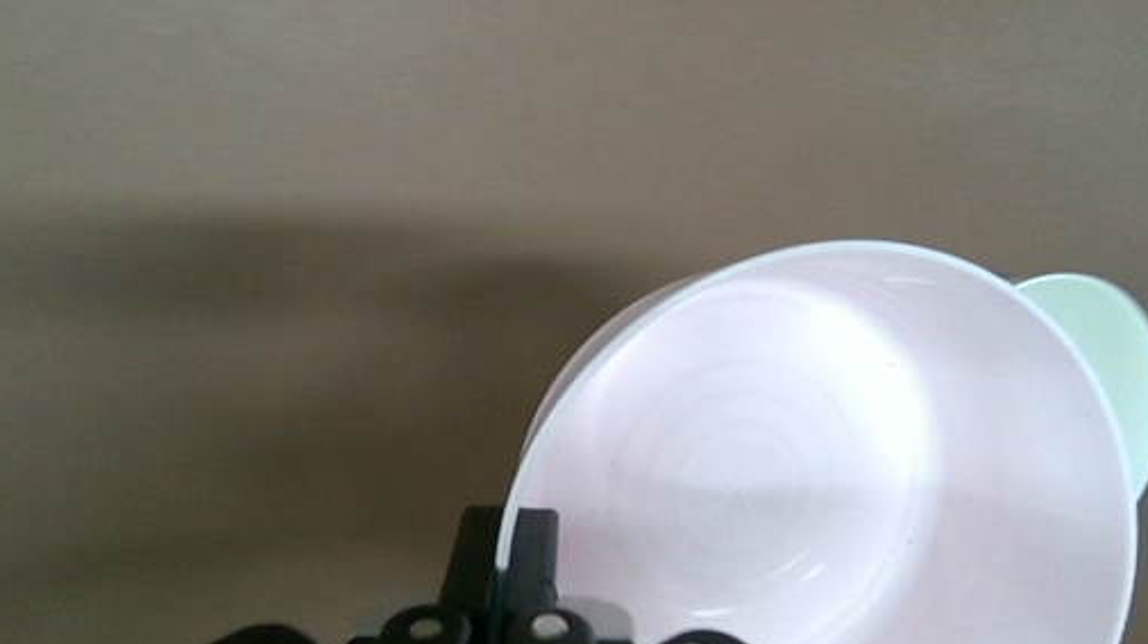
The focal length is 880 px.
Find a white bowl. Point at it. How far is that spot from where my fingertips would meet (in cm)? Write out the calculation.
Where the fingertips would meet: at (507, 559), depth ≈ 16.4 cm
White bowl: at (831, 454), depth ≈ 19.8 cm
Forward = object depth − fingertip depth = 19.8 − 16.4 = 3.4 cm
Right of the fingertips ≈ 7.1 cm
Down from the fingertips ≈ -1.1 cm
Straight-line distance = √(forward² + right² + down²) = √(3.4² + 7.1² + (-1.1)²) = 7.9 cm
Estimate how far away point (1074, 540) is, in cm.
17.3
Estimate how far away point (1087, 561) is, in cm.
17.0
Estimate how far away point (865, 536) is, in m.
0.20
